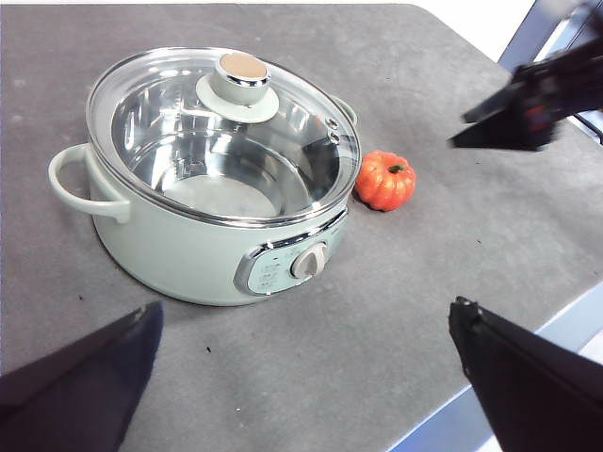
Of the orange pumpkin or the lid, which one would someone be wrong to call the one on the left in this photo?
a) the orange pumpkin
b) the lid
a
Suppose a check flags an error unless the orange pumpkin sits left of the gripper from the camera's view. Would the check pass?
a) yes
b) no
b
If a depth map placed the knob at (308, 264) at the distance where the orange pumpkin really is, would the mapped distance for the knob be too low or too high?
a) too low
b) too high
b
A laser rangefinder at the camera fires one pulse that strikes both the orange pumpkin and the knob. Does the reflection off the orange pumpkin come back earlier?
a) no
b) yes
a
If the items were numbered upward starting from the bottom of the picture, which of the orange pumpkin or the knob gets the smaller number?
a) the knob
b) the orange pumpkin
a
